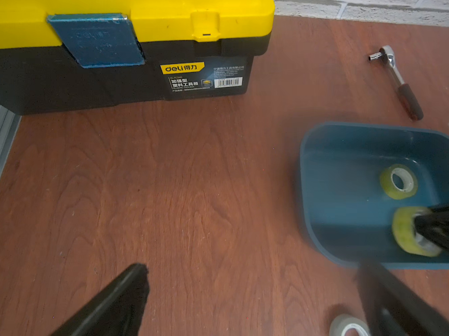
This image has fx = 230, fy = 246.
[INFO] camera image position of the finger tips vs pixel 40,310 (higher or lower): higher
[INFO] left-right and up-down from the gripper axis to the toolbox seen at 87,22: 153 millimeters to the left / 86 millimeters up
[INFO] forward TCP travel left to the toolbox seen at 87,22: 166 millimeters
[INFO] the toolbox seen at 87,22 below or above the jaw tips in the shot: above
